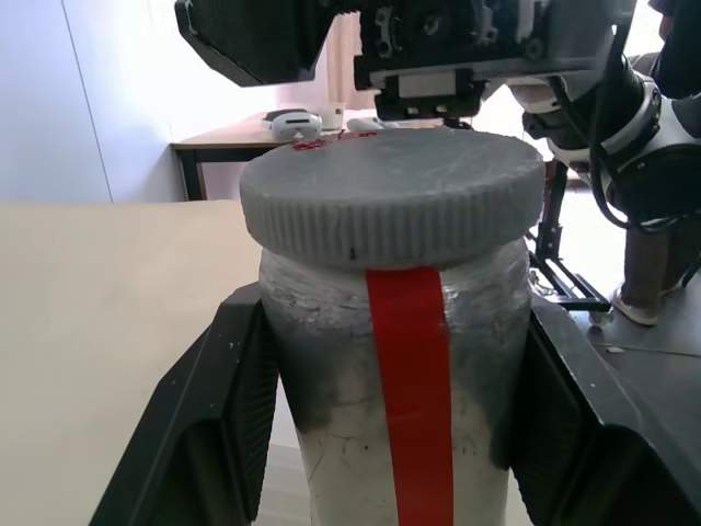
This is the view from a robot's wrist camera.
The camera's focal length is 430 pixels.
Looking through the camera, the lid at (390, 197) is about 55 mm away.
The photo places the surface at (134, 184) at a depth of 979 mm.
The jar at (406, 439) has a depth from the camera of 68 mm.
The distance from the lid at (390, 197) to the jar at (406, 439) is 39 mm.
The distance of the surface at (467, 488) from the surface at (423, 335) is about 34 mm.
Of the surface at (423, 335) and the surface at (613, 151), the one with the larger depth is the surface at (613, 151).
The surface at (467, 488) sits 74 mm from the camera.
